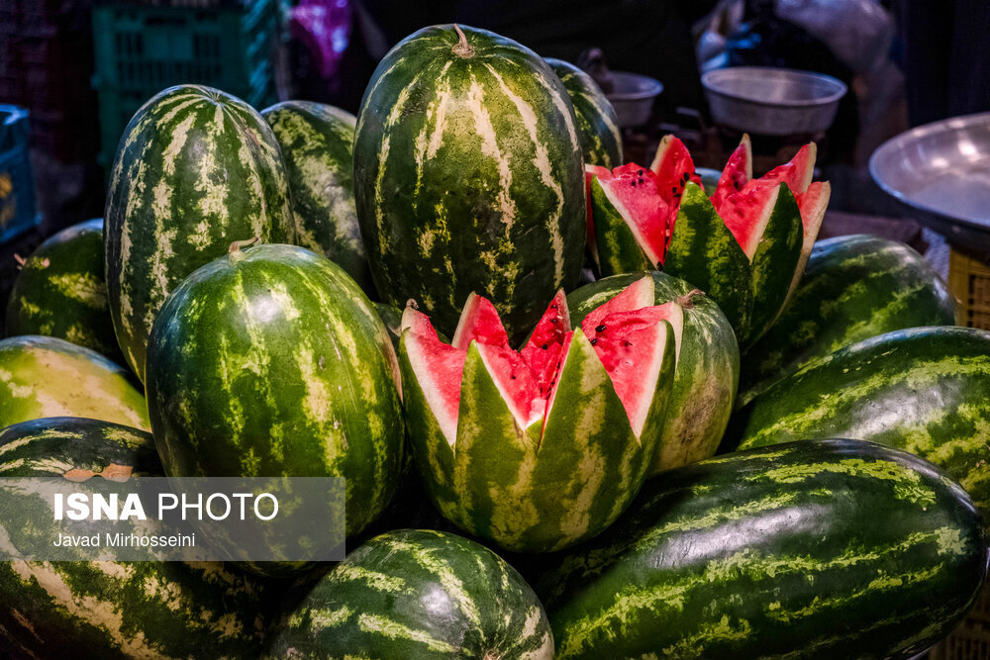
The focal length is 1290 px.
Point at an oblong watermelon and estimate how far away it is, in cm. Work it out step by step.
Location: (470, 176)
Edges: (446, 25), (515, 336)
Apparent size = √((515 - 446)² + (336 - 25)²) = 319 px
Physical size ≈ 32.7 cm
Distance from the camera = focal length × physical size / apparent size = 1290 × 32.7 / 319 = 132.2 cm
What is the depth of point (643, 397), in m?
1.226
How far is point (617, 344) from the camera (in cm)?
125.6
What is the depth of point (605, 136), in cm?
153.0
